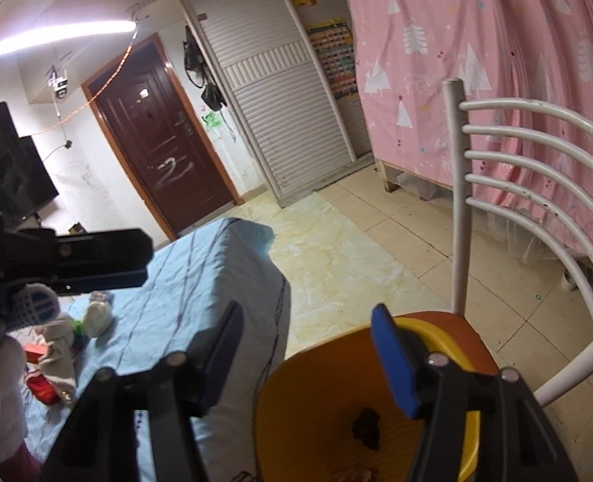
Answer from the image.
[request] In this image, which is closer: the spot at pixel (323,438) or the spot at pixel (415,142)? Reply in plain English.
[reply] That's the spot at pixel (323,438).
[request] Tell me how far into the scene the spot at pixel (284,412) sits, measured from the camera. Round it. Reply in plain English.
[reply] It's roughly 27 centimetres from the lens.
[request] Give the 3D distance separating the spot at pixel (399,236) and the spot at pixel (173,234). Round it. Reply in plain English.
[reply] Estimated: 224 centimetres.
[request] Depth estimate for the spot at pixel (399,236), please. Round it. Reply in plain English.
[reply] It's 133 centimetres away.
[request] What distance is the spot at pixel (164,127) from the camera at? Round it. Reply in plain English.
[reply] Close to 214 centimetres.
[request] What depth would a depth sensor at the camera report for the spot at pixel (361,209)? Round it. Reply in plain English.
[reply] Somewhere near 169 centimetres.
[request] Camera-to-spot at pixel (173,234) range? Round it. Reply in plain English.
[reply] 257 centimetres or so.
